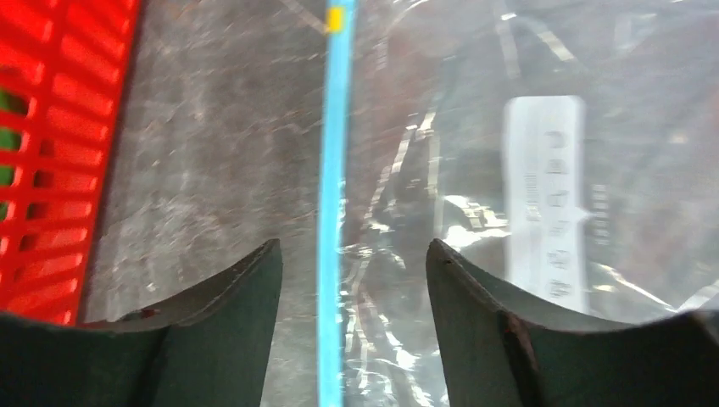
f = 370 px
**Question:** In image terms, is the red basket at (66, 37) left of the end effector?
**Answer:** yes

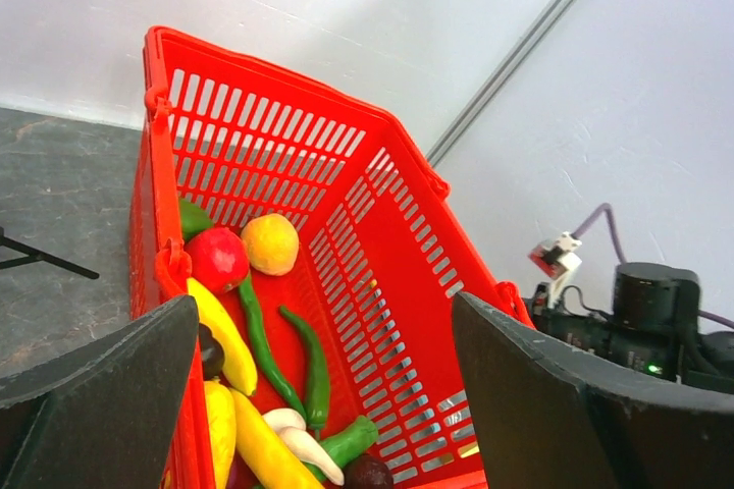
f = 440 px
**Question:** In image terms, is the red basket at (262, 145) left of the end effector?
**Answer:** yes

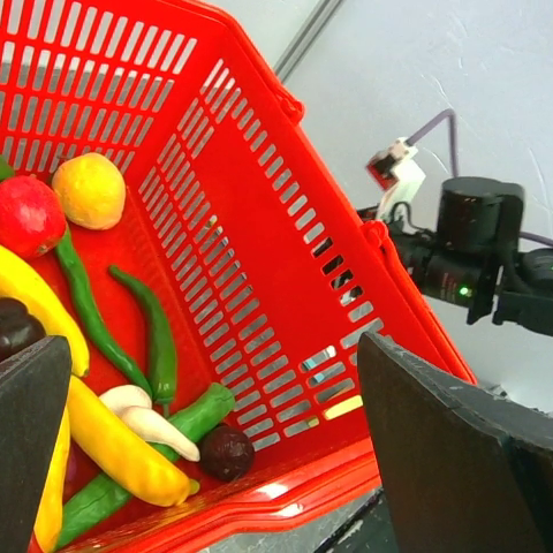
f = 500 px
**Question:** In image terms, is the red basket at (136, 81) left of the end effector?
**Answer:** yes

